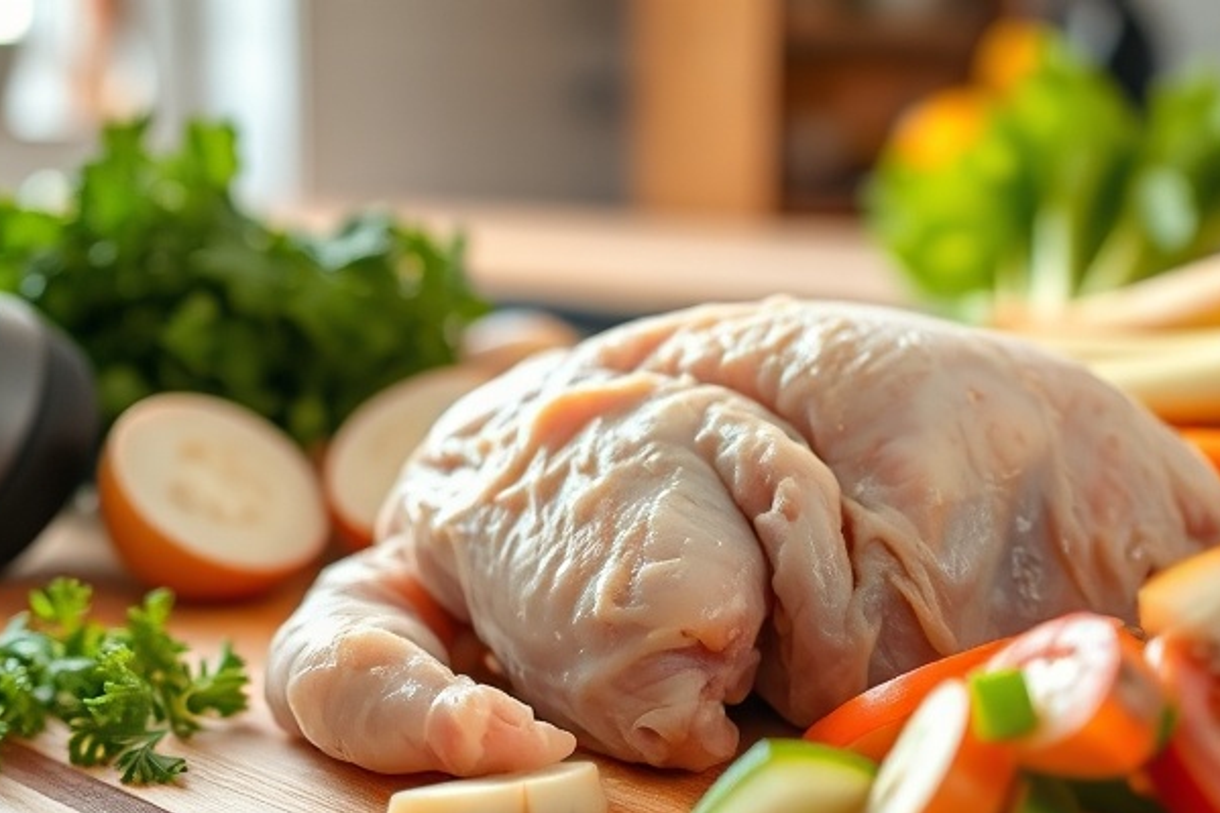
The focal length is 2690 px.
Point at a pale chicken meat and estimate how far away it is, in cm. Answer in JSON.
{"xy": [732, 536], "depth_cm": 56.7}
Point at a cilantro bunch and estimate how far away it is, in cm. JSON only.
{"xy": [220, 286], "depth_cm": 79.3}
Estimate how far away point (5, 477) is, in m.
0.703
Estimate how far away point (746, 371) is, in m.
0.602
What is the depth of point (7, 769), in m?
0.570
